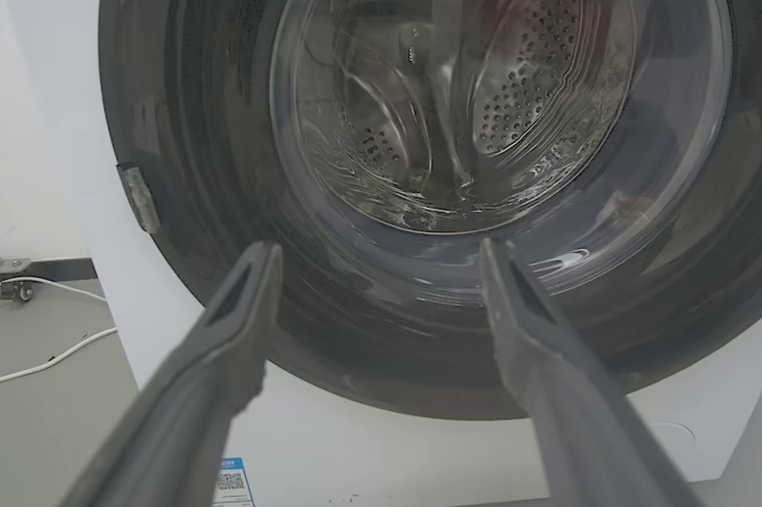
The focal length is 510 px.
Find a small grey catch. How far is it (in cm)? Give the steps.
Position in the image: (139, 197)
Edge pixels: (127, 168), (154, 235)
Size in the image = sqrt((154 - 127)^2 + (235 - 168)^2) = 72 px
Real size: about 4.7 cm
Distance = focal length * real size / size in the image = 510 * 4.7 / 72 = 33.3 cm
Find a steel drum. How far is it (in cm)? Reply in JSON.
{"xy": [497, 73], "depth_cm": 39.4}
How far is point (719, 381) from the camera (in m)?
0.498
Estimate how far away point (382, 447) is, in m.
0.511
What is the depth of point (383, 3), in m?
0.346
